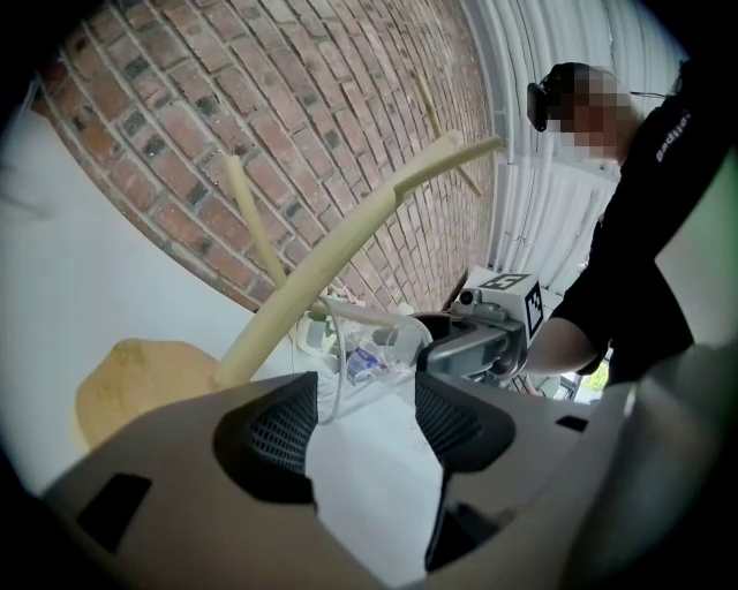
[INFO] depth to the spot at pixel (339, 163) (m): 0.358
[INFO] depth to the spot at pixel (238, 320) (m): 0.265
[INFO] depth to the spot at pixel (453, 183) (m): 0.743
[INFO] depth to the spot at pixel (422, 250) (m): 0.777
[INFO] depth to the spot at pixel (513, 212) (m): 1.309
[INFO] depth to the spot at pixel (376, 295) (m): 0.673
[INFO] Euclidean distance the spot at pixel (374, 171) to the spot at pixel (376, 295) (m): 0.427
[INFO] the spot at pixel (374, 171) camera distance (m): 0.429
